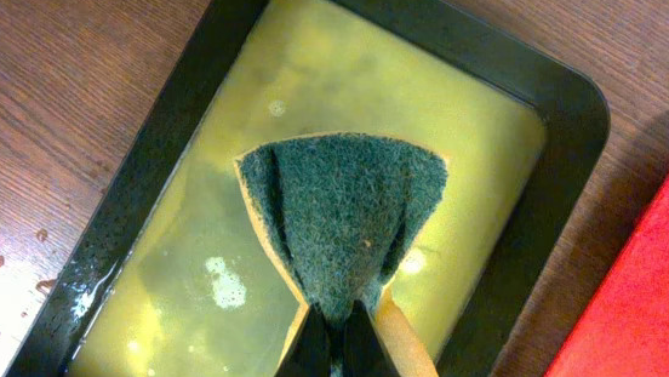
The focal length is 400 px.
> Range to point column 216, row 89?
About 0.215 meters from the camera.
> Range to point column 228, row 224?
About 0.214 meters from the camera.
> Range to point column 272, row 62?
About 0.217 meters from the camera.
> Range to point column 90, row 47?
About 0.219 meters from the camera.
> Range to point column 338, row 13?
About 0.218 meters from the camera.
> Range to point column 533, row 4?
About 0.221 meters from the camera.
